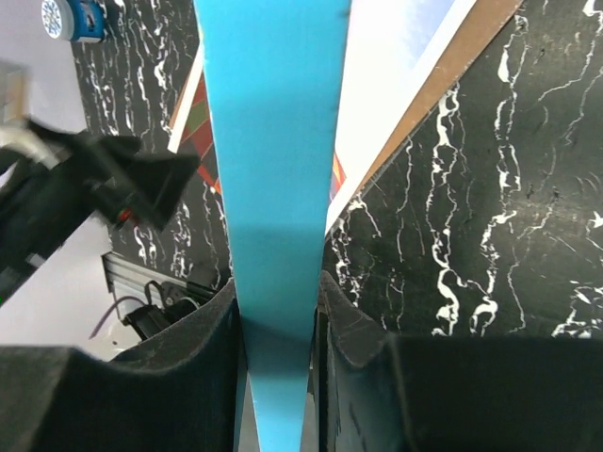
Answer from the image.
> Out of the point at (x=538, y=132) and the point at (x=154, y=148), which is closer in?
The point at (x=538, y=132).
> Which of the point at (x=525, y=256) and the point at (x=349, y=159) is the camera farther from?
The point at (x=349, y=159).
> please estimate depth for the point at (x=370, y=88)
44.2 cm.
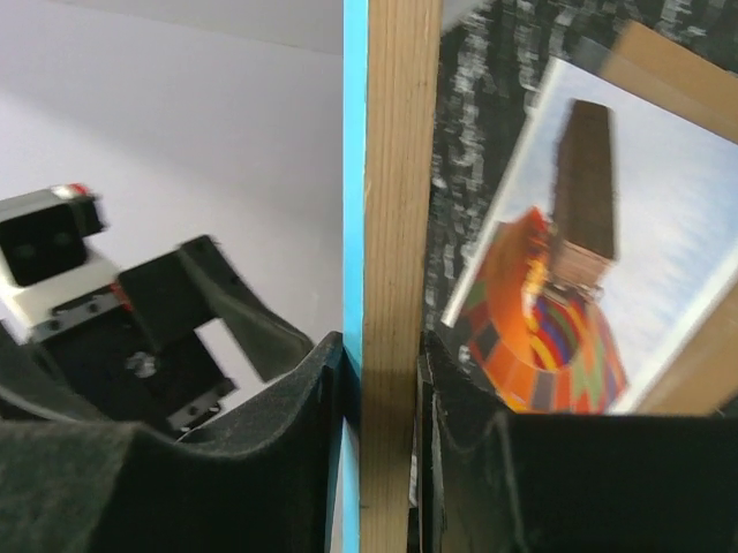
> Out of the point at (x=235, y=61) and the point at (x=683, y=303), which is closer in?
The point at (x=683, y=303).
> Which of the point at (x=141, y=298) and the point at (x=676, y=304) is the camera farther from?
The point at (x=676, y=304).
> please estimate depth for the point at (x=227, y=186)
86.7 cm.
